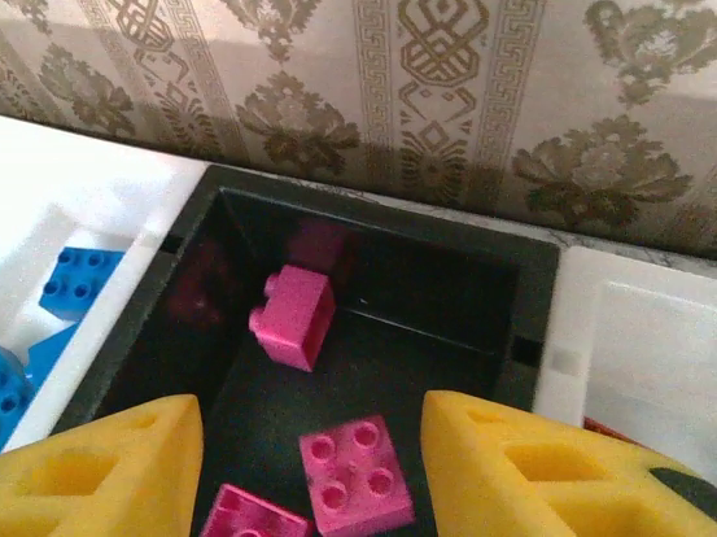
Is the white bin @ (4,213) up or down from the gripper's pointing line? Down
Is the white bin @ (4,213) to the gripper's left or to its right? Left
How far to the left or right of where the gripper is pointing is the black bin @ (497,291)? 6.0 centimetres to the right
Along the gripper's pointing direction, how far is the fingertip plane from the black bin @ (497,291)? Roughly 6.6 centimetres
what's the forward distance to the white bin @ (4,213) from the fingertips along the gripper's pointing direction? Roughly 14.8 centimetres
